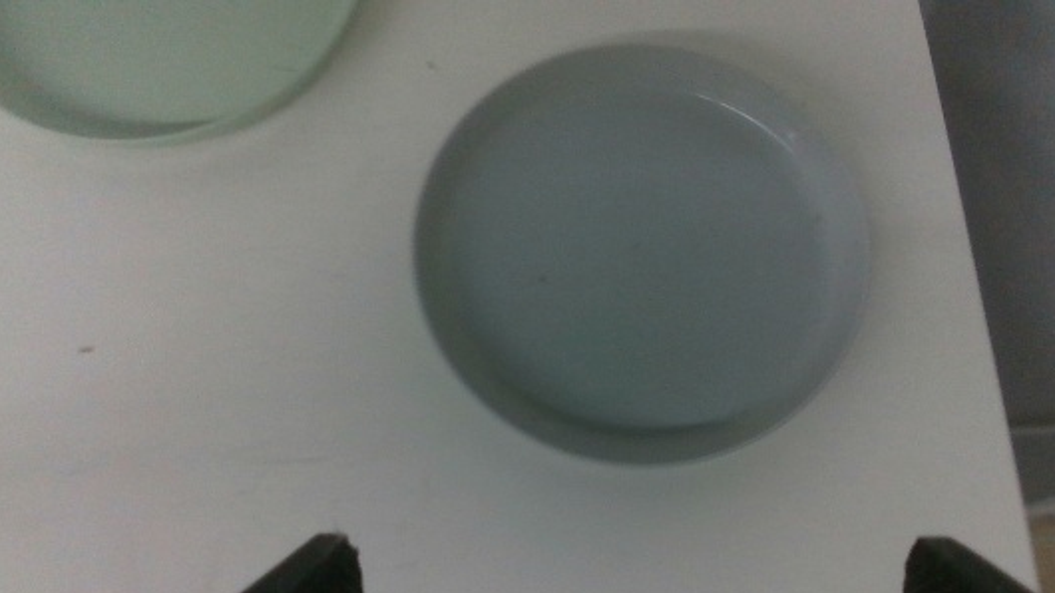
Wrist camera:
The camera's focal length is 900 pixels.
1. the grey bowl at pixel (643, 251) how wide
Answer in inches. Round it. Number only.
7
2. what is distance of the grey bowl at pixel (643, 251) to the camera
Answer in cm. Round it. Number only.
39
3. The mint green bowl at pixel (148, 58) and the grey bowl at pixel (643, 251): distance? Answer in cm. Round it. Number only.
24
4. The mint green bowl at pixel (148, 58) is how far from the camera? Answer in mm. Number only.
412
